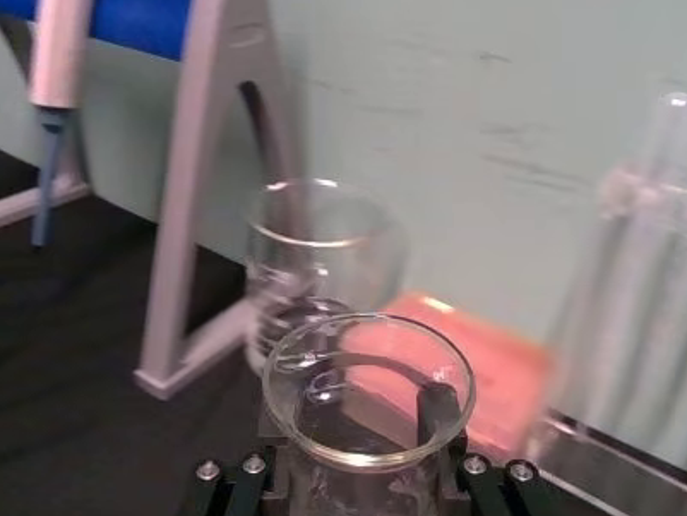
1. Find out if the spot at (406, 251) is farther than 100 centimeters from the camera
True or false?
False.
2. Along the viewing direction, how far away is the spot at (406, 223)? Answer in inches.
The spot at (406, 223) has a depth from the camera of 18.4 inches.
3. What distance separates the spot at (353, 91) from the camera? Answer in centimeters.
The distance between the lens and the spot at (353, 91) is 45.1 centimeters.
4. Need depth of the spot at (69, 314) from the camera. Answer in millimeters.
From the viewpoint of this photo, the spot at (69, 314) is 499 millimeters away.
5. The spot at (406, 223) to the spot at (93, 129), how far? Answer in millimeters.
The distance of the spot at (406, 223) from the spot at (93, 129) is about 349 millimeters.
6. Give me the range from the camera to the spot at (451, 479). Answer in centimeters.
From the lens, the spot at (451, 479) is about 14.6 centimeters away.
